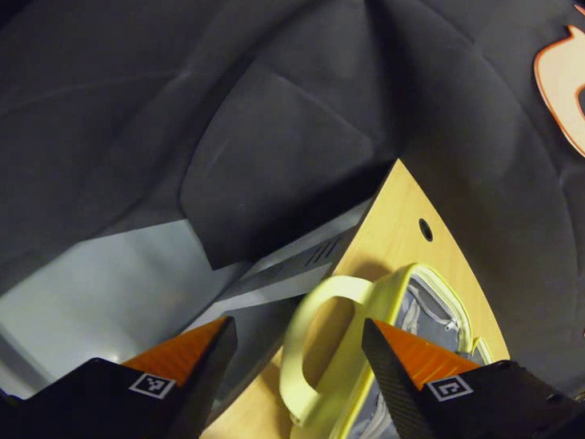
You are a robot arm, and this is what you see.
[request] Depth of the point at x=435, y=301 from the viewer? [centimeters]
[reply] 28.2
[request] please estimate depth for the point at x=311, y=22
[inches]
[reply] 13.7
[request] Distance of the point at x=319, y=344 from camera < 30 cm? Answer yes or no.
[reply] Yes
